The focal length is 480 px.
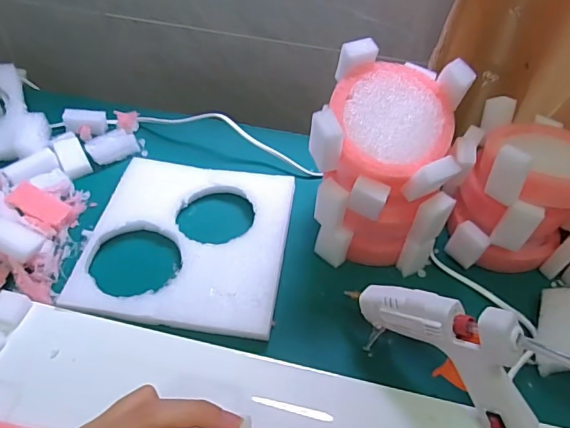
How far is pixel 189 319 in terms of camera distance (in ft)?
1.294

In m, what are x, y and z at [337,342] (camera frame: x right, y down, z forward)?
(0.044, 0.108, 0.402)

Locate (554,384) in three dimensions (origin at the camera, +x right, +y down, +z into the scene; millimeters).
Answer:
(215, 136, 383)

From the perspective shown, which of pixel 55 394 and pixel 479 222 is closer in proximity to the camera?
pixel 55 394

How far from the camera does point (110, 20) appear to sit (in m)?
0.671

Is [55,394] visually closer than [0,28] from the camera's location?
Yes

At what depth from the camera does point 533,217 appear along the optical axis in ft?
1.280

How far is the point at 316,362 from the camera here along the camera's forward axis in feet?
1.280

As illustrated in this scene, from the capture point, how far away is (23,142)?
1.640 ft

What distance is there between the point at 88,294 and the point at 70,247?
6.8 cm

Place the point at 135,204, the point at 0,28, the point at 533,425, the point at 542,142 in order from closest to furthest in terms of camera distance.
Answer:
the point at 533,425, the point at 542,142, the point at 135,204, the point at 0,28

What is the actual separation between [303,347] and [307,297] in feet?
0.159

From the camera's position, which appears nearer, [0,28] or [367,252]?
[367,252]

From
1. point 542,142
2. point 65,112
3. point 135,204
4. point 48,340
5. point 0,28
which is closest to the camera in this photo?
point 48,340

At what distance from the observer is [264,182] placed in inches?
19.63

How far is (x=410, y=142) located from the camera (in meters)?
0.375

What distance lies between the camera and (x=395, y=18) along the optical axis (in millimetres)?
571

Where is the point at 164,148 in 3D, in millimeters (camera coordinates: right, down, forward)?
(-139, -76, 555)

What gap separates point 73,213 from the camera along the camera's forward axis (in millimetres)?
468

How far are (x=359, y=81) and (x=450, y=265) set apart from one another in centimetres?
19.9

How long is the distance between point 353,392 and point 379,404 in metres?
0.021

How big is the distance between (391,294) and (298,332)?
95 millimetres

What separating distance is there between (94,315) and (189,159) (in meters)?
0.221
